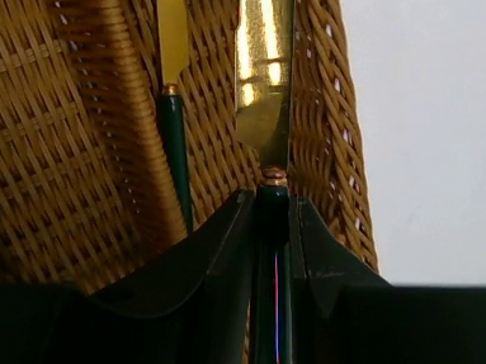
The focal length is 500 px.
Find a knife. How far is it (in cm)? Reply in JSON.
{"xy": [264, 38], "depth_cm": 13.6}
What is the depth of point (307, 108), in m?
0.26
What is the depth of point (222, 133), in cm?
26.8
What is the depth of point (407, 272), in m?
0.42
